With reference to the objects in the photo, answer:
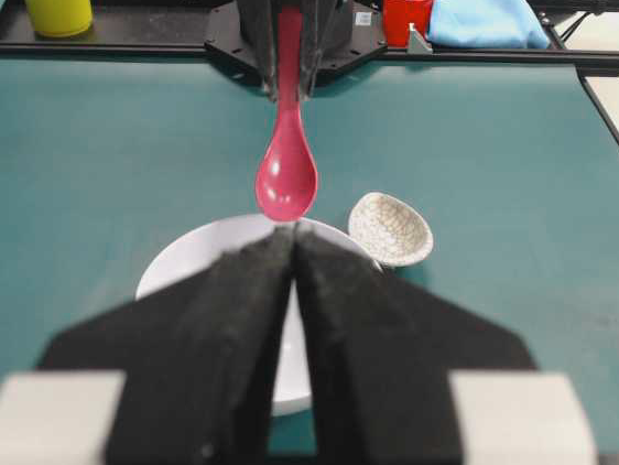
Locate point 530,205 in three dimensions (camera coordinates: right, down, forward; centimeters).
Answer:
(17.7, -2.2, 56.8)

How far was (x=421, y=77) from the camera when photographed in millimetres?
717

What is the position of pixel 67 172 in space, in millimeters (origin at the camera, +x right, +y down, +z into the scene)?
(-200, -50, 574)

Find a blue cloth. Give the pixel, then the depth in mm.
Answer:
[490,13], 786 mm

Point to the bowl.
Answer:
(185,268)

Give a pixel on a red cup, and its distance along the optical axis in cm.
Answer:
(409,11), 74.6 cm

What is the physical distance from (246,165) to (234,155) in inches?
0.66

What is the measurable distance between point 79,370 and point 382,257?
43.9 centimetres

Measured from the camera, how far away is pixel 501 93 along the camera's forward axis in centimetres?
69.8

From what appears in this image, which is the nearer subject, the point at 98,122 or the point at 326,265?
the point at 326,265

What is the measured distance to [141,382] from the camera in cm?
6.0

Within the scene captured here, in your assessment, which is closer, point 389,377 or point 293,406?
point 389,377

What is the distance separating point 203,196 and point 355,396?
0.508 m

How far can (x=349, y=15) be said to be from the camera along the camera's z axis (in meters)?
0.723

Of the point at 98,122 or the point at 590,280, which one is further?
the point at 98,122

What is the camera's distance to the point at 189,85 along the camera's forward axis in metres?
0.687

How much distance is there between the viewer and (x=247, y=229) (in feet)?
1.601

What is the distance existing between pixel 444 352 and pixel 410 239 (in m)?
0.445

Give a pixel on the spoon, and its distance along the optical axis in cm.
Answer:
[286,175], 33.1 cm

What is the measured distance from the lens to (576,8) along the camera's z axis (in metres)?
0.889

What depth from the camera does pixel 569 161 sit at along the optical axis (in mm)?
617
